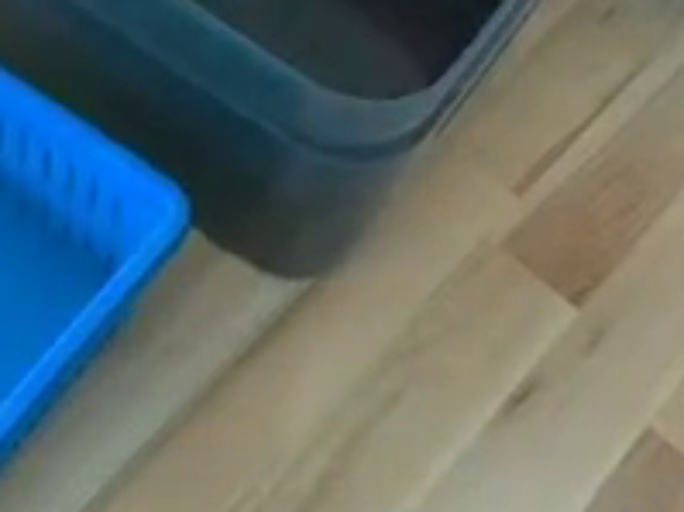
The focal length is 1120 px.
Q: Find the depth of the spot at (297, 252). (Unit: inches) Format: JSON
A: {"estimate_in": 12.8}
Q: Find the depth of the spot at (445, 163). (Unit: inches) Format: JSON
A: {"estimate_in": 16.7}
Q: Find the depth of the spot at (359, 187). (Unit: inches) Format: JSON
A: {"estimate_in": 11.2}
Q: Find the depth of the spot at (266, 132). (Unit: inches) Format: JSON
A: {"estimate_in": 10.5}
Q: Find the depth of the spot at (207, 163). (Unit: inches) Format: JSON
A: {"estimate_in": 11.7}
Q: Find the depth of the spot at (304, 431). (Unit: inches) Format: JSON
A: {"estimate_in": 14.4}
